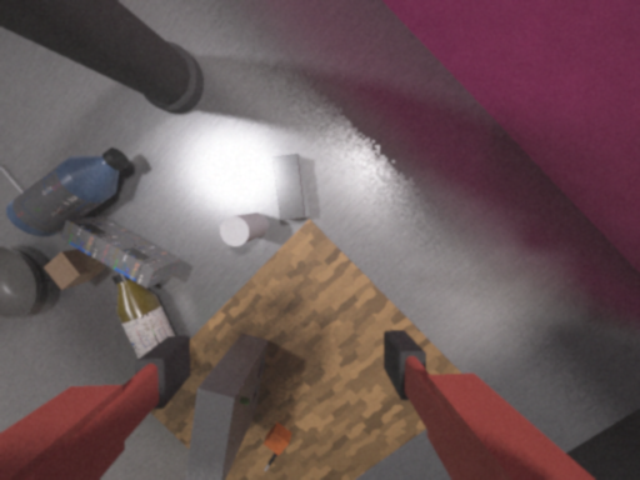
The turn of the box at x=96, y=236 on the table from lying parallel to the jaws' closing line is 29°.
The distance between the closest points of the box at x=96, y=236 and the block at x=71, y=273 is 30mm.
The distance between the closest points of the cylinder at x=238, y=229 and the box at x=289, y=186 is 30mm.
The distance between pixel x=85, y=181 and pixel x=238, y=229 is 238mm.
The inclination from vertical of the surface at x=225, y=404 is 89°.
